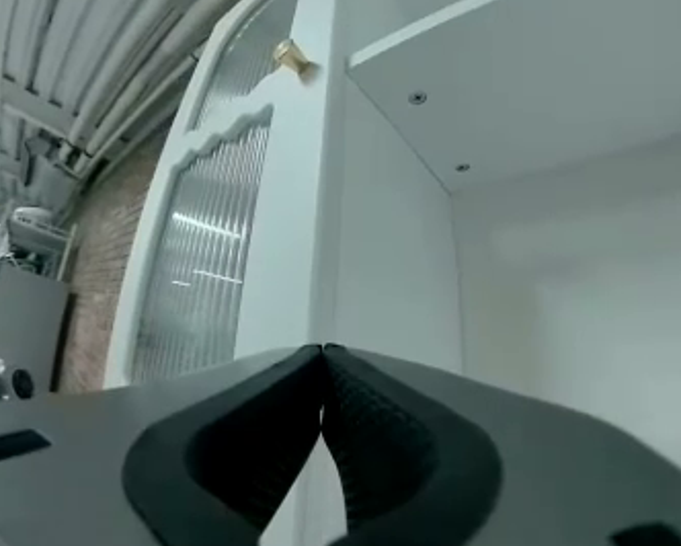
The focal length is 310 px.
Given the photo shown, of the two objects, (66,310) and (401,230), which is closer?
(401,230)

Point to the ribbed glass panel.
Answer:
(210, 255)

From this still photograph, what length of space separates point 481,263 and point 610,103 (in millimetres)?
219

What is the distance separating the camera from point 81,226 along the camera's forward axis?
2344mm

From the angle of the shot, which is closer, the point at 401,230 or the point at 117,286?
the point at 401,230

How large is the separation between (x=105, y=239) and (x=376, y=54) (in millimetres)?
2035

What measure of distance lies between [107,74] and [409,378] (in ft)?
6.28

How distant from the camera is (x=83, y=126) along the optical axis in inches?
60.64

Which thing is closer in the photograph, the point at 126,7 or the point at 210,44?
the point at 210,44

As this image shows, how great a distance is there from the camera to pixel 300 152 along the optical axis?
186 millimetres

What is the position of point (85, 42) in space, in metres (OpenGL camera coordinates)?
(-1.691, 1.384, -1.272)

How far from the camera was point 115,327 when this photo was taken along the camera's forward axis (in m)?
0.32

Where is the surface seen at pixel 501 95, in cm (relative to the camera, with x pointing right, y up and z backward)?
(13.9, 14.1, -21.5)

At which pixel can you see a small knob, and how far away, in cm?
(292,62), 19.7 cm

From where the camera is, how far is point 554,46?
159 mm

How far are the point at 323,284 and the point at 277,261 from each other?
32 mm

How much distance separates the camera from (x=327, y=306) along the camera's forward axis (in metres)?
0.17

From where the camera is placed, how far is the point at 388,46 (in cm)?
18.1

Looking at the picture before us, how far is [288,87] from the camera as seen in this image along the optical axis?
213mm
